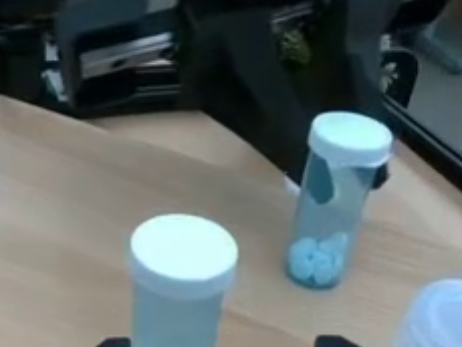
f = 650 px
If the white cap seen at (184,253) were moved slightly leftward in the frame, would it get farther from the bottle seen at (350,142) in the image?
Yes
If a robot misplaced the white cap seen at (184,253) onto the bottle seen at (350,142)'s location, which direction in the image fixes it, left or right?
Left
